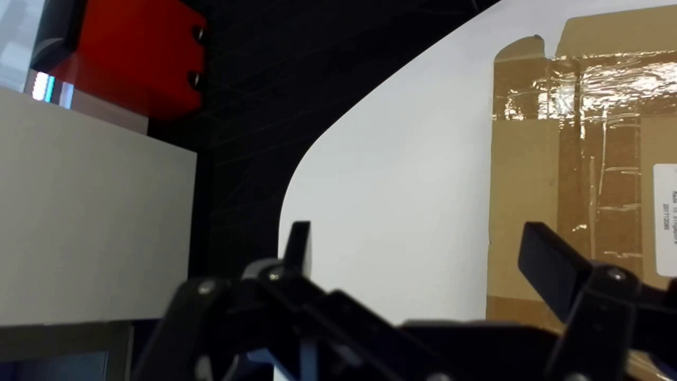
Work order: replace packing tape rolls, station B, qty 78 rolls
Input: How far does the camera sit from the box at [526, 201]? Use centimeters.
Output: 31.6 cm
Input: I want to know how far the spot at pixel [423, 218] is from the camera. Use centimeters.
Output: 41.0 cm
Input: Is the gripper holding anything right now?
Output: No, I can't see anything held between the gripper's fingers.
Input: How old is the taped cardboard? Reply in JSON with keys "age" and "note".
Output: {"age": null, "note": "can't tell from the photo"}
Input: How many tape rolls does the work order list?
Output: The work order lists 78 rolls.
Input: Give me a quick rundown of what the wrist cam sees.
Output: Black gripper parts run along the bottom, over a white surface with a rounded edge. A piece of brown cardboard with shiny clear tape and a white label is on the right. On the left there's a plain pale panel with a red boxy object behind it, and the area beyond the white surface is dark.
